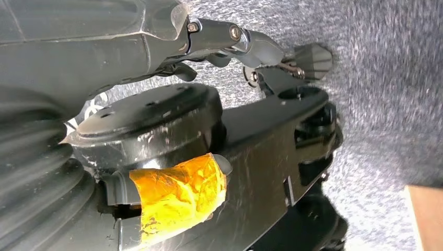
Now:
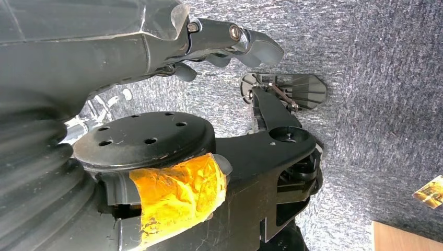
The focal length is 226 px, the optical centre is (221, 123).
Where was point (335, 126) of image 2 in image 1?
[348, 93]
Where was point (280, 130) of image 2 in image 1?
[290, 93]
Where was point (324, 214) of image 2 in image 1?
[353, 187]
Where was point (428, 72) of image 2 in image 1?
[439, 13]
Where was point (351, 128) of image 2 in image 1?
[365, 91]
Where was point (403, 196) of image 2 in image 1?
[435, 152]
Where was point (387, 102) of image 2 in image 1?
[399, 55]
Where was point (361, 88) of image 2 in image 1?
[369, 46]
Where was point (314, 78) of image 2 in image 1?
[316, 46]
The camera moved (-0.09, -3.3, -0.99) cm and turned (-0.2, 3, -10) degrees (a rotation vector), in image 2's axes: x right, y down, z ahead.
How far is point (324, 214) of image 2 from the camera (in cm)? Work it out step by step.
Same point in image 1: (353, 187)
Lens distortion: small
Corrected for the turn = (353, 187) rotated by (0.2, -3, 10) degrees = (325, 205)
Disparity in y = 205 - 214 = -9 px, too small to triangulate
Estimated depth ~ 70.5 cm
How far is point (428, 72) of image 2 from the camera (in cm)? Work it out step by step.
Same point in image 1: (439, 13)
Lens distortion: small
Corrected for the turn = (439, 13) rotated by (0.2, -3, 10) degrees = (432, 54)
Disparity in y = 54 - 72 = -18 px
Pixels from centre = 54 - 123 = -69 px
Depth = (focal length * move down - pixels from centre * move ahead) / disparity = (226 * (-3.3) - (-69) * (-0.99)) / (-18) = (-745.8 - 68.31) / (-18) = -814.11 / (-18) = 45.2 cm
